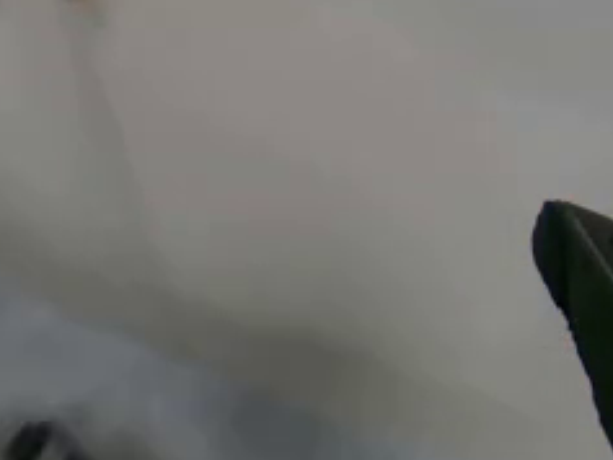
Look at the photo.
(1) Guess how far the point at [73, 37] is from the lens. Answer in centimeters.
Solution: Around 51.3 centimeters
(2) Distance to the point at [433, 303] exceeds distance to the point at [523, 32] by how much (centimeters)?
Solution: Around 22.1 centimeters
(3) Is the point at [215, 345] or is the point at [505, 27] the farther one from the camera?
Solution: The point at [215, 345]
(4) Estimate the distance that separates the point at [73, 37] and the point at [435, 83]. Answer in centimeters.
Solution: Around 22.4 centimeters
